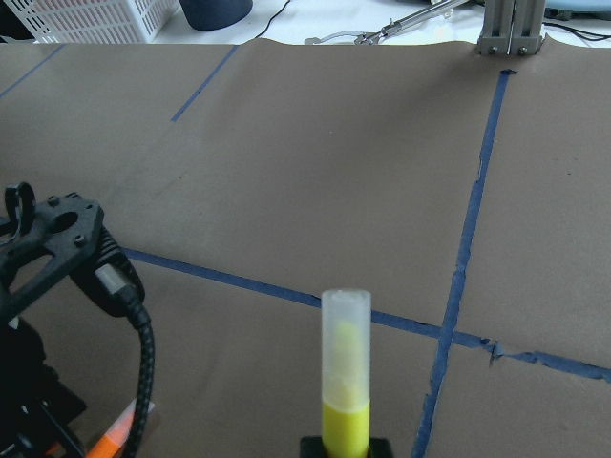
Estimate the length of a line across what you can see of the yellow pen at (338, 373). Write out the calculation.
True span: about 1.5 cm
Opposite edges: (322, 373), (368, 373)
Apparent span = 368 - 322 = 46 px
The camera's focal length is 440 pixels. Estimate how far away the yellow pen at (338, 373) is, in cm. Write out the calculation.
Depth = focal length * true span / apparent span = 440 * 1.5 / 46 = 14.3 cm
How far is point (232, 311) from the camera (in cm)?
37.8
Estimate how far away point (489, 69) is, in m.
0.52
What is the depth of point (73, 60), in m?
0.79
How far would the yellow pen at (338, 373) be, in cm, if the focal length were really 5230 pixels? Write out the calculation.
Depth = focal length * true span / apparent span = 5230 * 1.5 / 46 = 170.5 cm
